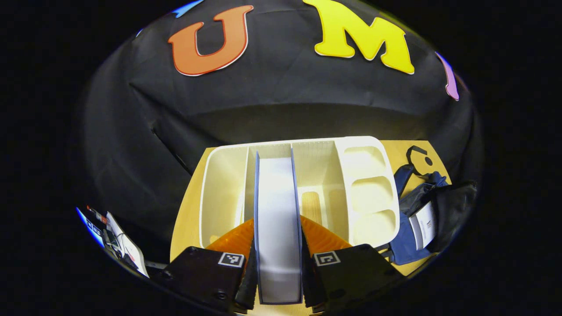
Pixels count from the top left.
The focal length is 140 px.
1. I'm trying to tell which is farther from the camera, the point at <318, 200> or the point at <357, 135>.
point at <357, 135>
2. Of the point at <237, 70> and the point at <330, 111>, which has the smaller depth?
point at <237, 70>
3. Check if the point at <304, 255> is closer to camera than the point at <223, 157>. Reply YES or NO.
YES
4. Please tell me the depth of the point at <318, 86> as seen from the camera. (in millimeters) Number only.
331
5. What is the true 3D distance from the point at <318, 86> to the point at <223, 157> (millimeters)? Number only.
324
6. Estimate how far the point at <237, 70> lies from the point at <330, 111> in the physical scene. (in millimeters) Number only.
311
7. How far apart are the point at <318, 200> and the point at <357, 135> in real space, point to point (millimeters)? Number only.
327
